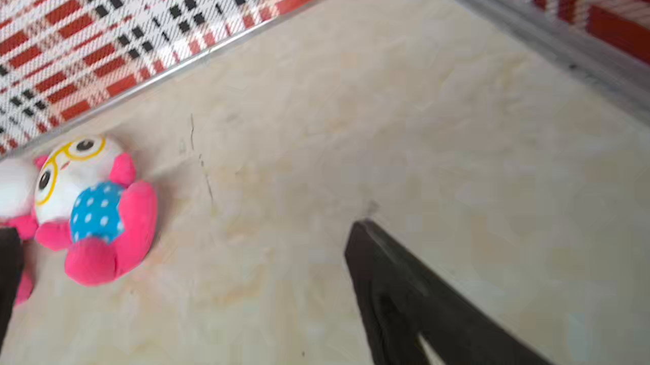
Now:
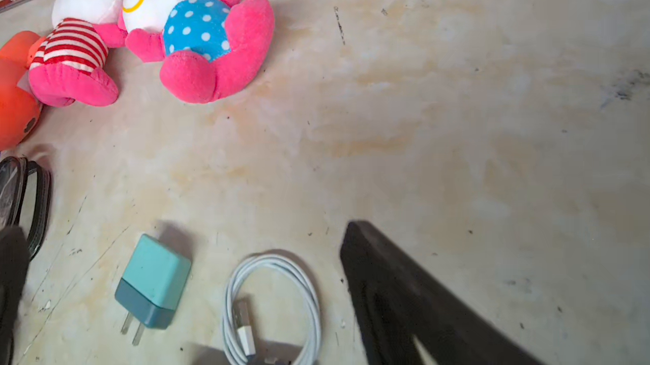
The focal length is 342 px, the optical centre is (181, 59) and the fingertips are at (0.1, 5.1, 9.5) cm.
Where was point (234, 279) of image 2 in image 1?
out of view
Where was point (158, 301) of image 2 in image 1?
out of view
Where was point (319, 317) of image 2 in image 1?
out of view
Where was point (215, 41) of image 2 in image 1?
[112, 223]
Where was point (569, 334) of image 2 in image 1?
out of view
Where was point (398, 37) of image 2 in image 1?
[246, 195]
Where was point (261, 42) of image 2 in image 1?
[148, 219]
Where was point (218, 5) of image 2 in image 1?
[115, 189]
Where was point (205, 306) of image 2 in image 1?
out of view
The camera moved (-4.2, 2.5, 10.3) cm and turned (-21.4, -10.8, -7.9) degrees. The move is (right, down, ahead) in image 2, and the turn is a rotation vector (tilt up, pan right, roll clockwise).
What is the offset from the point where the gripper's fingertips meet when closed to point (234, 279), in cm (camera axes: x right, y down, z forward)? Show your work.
Same point in image 1: out of view, so can't triangulate
Depth ≈ 23.9 cm
Right of the camera ≈ 3.7 cm
Down from the camera ≈ 14.3 cm
Offset = (right, down, depth) - fingertips = (3.7, 14.3, 23.9) - (0.1, 5.1, 9.5) = (3.6, 9.2, 14.4) cm
Between the fingers? no
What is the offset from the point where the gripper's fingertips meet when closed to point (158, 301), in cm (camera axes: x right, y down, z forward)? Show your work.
Same point in image 1: out of view, so can't triangulate
Depth ≈ 23.9 cm
Right of the camera ≈ -1.6 cm
Down from the camera ≈ 15.8 cm
Offset = (right, down, depth) - fingertips = (-1.6, 15.8, 23.9) - (0.1, 5.1, 9.5) = (-1.7, 10.7, 14.4) cm
Between the fingers? no
